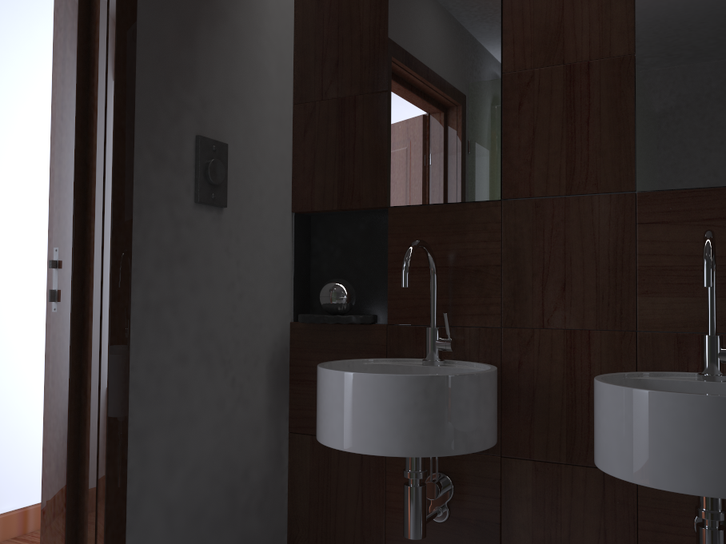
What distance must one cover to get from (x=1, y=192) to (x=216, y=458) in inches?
73.2

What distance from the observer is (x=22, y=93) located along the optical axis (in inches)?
121

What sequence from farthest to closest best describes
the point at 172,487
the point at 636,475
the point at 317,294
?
the point at 317,294
the point at 172,487
the point at 636,475

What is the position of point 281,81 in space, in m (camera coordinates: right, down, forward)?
(-0.23, -0.54, 2.03)

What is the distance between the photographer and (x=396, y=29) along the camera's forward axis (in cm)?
192

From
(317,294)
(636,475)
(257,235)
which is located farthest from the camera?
(317,294)

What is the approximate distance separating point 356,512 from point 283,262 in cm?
72

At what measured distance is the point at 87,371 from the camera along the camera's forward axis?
1.49 metres

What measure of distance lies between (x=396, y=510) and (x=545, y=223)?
841mm

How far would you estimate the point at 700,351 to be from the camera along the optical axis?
154cm

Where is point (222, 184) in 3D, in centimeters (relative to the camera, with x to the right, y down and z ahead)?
(-35, -22, 178)

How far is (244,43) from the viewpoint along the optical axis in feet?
6.17

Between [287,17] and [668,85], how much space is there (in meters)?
1.07

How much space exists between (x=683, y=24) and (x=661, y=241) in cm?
49

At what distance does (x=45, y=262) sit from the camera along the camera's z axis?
10.4ft

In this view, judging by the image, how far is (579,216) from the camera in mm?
1676

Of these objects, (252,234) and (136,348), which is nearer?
(136,348)

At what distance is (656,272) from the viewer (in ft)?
5.22

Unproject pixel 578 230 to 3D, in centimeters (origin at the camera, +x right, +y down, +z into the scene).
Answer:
(51, -10, 168)

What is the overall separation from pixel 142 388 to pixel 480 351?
810 millimetres

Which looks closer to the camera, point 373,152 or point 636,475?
point 636,475

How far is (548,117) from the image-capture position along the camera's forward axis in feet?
5.64

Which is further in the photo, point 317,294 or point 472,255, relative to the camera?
point 317,294
